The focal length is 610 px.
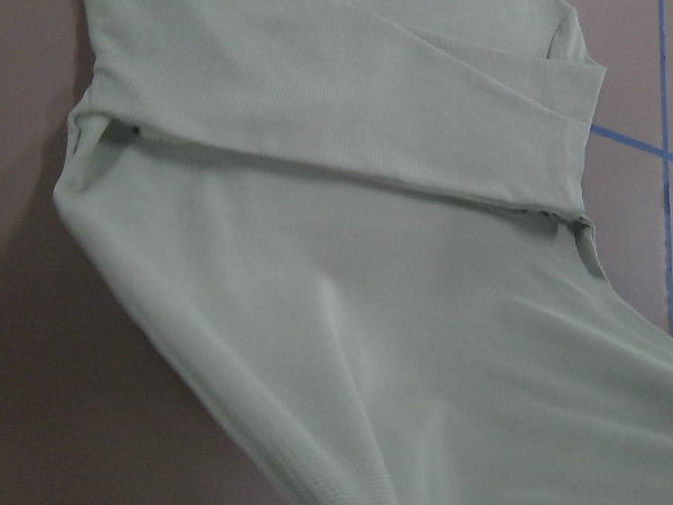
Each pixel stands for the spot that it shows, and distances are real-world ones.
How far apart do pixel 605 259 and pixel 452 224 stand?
0.603 ft

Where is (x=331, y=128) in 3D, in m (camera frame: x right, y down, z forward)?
(-0.004, -0.095, 0.470)

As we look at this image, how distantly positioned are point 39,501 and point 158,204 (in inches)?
7.59

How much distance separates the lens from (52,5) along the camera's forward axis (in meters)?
0.432

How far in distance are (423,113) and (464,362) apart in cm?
21.2

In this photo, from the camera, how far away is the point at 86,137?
0.409 metres

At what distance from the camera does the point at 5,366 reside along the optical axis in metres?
0.360

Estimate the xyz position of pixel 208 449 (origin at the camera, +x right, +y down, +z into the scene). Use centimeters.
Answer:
(-8.3, 12.8, 39.1)

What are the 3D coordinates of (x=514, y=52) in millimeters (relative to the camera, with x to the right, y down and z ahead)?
(175, -195, 595)

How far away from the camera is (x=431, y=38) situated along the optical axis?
1.789 ft

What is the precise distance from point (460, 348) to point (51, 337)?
0.290 metres

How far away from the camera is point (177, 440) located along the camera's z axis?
38.5 centimetres

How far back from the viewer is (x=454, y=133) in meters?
0.527

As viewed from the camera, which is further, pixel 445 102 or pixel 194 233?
pixel 445 102

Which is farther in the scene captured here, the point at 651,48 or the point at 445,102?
the point at 651,48

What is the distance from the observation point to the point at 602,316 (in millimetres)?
546

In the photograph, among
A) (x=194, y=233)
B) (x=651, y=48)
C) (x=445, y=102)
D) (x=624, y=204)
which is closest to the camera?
(x=194, y=233)

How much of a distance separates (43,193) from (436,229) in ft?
0.942

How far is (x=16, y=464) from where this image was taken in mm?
348

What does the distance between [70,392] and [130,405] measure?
0.116 feet

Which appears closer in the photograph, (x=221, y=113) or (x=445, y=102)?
(x=221, y=113)

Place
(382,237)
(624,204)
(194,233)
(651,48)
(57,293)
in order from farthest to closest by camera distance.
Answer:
(651,48), (624,204), (382,237), (194,233), (57,293)

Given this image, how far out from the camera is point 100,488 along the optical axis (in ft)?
1.184
